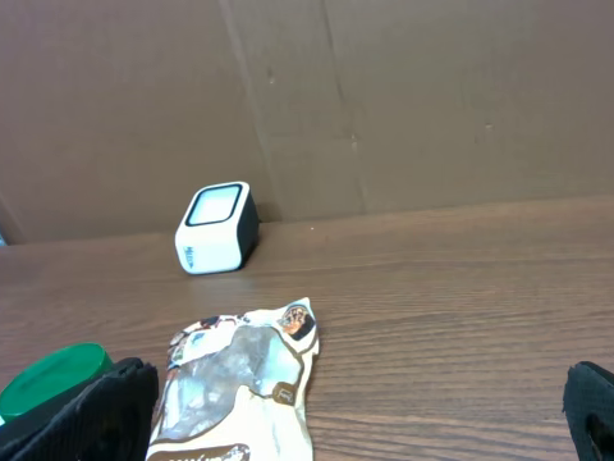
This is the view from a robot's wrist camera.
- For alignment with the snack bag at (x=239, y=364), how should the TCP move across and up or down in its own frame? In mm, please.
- The sideways and vertical offset from the gripper's axis to the snack bag at (x=239, y=364) is 109 millimetres left and 176 millimetres down.
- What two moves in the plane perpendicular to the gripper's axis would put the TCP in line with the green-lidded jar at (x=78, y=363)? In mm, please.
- In the gripper's frame, pointing the fingers straight at the green-lidded jar at (x=78, y=363) calls for a shift of 208 millimetres left and 138 millimetres down.
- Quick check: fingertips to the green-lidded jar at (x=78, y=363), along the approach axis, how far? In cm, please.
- The along-axis distance from the fingertips to the green-lidded jar at (x=78, y=363) works out to 15.4 centimetres.
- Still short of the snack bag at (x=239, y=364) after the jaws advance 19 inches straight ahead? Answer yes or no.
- no
